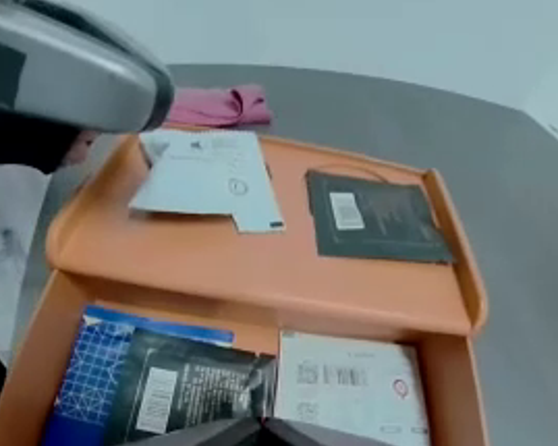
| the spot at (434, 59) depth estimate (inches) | 26.0 |
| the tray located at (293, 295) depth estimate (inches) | 6.0 |
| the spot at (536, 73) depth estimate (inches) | 28.9 |
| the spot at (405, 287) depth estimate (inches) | 6.5 |
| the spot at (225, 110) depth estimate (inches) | 15.4 |
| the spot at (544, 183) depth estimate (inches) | 19.1 |
